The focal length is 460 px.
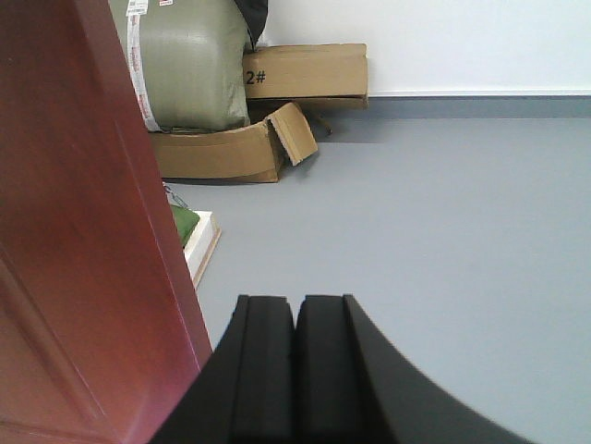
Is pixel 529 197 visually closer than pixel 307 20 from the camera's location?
Yes

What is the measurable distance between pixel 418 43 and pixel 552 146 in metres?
0.692

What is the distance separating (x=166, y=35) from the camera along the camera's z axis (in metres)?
1.601

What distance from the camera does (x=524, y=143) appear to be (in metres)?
1.900

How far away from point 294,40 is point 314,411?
2.106 meters

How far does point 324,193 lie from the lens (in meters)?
1.746

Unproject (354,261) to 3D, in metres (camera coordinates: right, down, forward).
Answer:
(0.188, 0.170, 1.441)

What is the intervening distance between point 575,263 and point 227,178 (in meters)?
1.256

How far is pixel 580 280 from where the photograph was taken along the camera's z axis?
130.0 cm

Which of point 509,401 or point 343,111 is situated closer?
point 509,401

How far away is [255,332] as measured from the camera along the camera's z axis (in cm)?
10.3

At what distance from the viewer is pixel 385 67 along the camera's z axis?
6.739ft

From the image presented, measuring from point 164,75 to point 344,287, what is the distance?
3.130 ft

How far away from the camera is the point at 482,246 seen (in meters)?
1.443

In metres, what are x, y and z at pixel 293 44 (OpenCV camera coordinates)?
(-0.005, -0.721, 2.039)

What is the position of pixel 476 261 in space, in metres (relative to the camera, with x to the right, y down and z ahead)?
(0.552, 0.164, 1.394)

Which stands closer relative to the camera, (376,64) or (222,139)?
(222,139)

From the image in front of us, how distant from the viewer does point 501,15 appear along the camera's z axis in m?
1.841

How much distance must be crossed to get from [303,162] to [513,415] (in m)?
1.217

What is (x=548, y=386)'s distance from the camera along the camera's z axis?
3.476 feet

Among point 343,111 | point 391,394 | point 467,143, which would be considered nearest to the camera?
point 391,394

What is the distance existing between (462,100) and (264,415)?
2201 mm

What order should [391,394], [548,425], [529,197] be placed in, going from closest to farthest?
[391,394], [548,425], [529,197]
